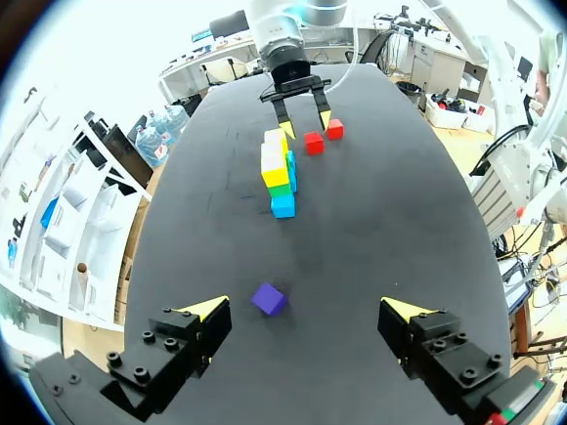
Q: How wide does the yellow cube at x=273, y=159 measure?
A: About 1.3 inches
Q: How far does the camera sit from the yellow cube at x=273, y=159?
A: About 10.2 inches
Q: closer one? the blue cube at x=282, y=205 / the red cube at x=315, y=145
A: The blue cube
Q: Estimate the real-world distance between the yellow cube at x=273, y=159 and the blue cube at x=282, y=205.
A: About 2.7 inches
